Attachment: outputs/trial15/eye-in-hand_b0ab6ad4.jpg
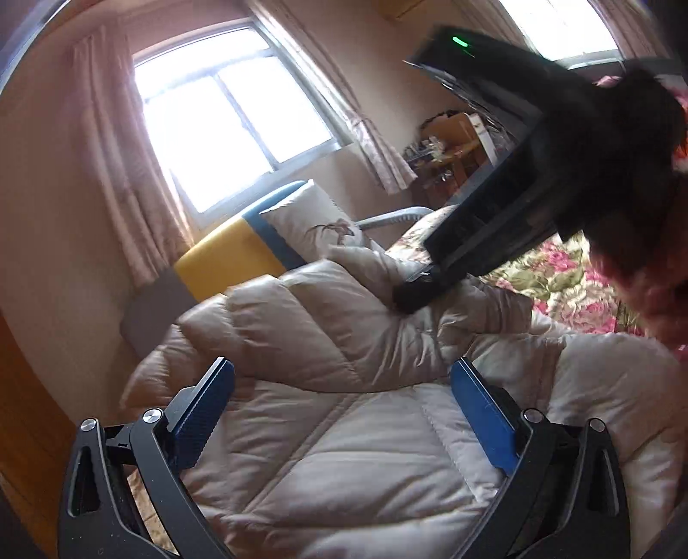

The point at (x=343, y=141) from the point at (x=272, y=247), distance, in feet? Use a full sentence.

The estimated distance from the point at (x=272, y=247) to the point at (x=343, y=141) is 3 feet.

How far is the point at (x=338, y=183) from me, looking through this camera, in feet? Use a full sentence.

In camera coordinates, the point at (x=338, y=183) has a depth of 5 feet.

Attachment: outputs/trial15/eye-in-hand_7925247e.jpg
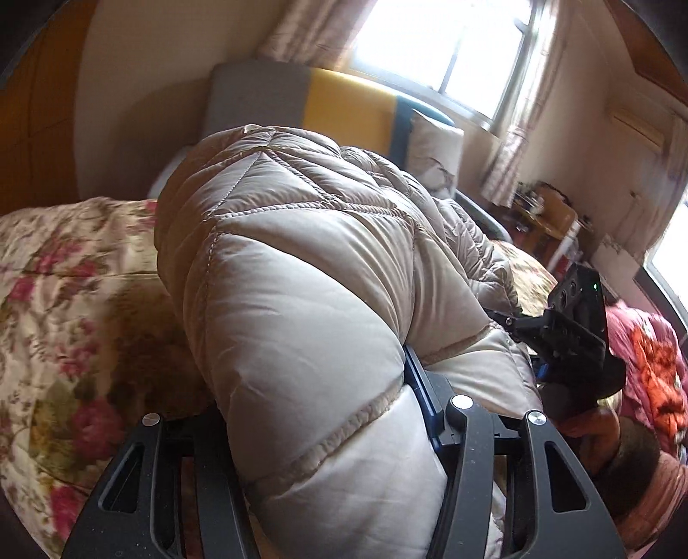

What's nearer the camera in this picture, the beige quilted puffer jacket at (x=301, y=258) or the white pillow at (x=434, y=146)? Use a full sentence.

Of the white pillow at (x=434, y=146) and the beige quilted puffer jacket at (x=301, y=258), the one nearer the lens is the beige quilted puffer jacket.

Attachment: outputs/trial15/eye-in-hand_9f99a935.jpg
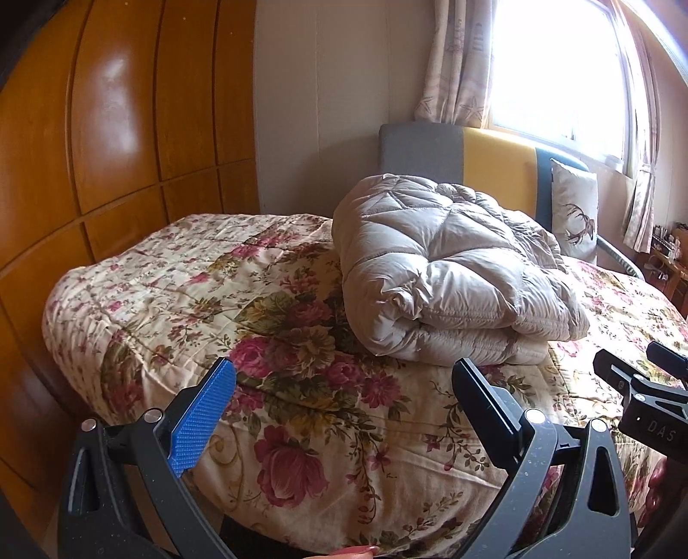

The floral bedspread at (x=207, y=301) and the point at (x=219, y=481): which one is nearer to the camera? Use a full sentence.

From the camera's viewpoint, the closer of the floral bedspread at (x=207, y=301) and the point at (x=219, y=481) is the point at (x=219, y=481).

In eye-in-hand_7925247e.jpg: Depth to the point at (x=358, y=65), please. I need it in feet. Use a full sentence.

From where the picture was taken, the point at (x=358, y=65) is about 3 feet away.

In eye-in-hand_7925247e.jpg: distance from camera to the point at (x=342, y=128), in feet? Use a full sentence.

Seen from the camera, the point at (x=342, y=128) lies at a depth of 3 feet.

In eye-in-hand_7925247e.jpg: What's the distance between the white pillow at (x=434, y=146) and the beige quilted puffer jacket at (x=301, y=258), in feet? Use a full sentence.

The straight-line distance between the white pillow at (x=434, y=146) and the beige quilted puffer jacket at (x=301, y=258) is 4 feet.

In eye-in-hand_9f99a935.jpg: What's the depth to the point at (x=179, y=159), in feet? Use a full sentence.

The z-distance from the camera to the point at (x=179, y=159) is 3 feet.

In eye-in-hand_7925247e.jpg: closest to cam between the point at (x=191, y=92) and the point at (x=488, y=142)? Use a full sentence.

Weighing the point at (x=191, y=92) against the point at (x=488, y=142) for camera distance, the nearer is the point at (x=191, y=92).

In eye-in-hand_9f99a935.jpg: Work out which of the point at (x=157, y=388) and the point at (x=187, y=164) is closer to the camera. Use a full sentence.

In the depth comparison of the point at (x=157, y=388) and the point at (x=187, y=164), the closer one is the point at (x=157, y=388).

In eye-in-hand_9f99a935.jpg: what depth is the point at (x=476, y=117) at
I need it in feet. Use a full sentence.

The point at (x=476, y=117) lies at roughly 3 feet from the camera.

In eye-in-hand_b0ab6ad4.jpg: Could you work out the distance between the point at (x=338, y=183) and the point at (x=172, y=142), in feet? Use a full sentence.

distance from the point at (x=338, y=183) to the point at (x=172, y=142) is roughly 4 feet

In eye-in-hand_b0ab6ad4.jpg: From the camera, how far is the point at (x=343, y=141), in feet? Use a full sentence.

The camera is separated from the point at (x=343, y=141) by 5 feet.

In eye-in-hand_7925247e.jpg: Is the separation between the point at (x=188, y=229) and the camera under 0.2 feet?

no

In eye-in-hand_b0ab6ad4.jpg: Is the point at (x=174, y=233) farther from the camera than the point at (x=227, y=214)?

no

